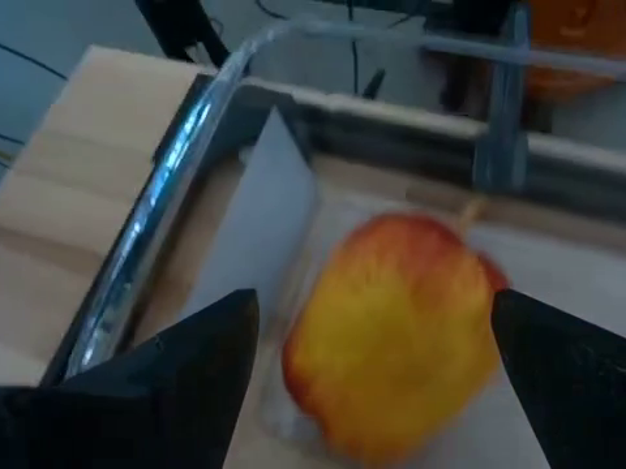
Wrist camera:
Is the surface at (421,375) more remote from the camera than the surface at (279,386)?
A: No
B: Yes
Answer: A
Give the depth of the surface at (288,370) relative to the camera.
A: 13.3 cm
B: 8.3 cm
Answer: A
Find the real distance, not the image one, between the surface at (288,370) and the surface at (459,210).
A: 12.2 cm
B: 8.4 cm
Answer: A
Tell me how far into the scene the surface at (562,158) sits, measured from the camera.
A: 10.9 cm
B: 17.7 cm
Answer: B
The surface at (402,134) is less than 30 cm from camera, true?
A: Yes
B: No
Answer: A
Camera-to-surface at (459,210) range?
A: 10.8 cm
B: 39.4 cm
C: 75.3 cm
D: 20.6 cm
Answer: D
